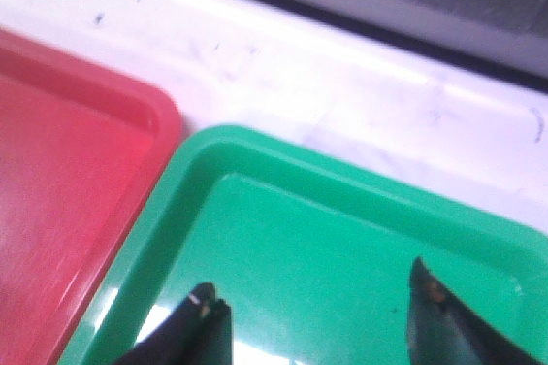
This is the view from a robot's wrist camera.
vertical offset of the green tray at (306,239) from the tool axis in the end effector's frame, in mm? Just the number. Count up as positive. -69
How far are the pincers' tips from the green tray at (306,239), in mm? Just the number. 188
